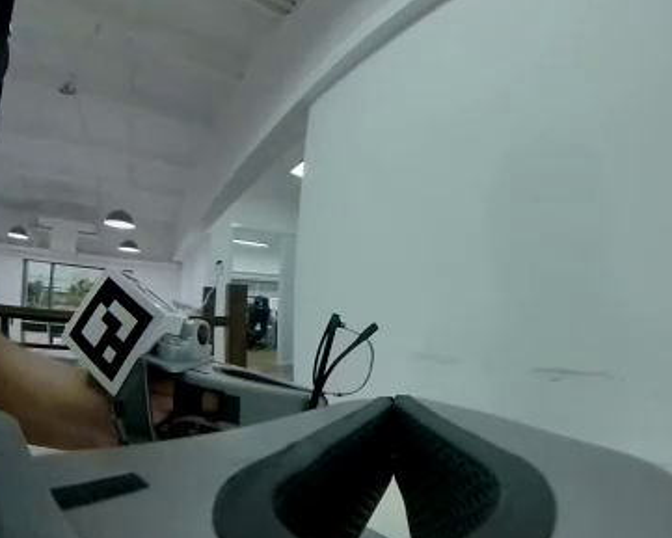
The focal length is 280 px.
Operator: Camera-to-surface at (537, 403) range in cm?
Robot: About 40.4 centimetres.
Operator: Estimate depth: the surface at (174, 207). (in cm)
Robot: Its depth is about 579.6 centimetres.
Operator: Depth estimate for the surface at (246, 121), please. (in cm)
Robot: About 221.1 centimetres from the camera.
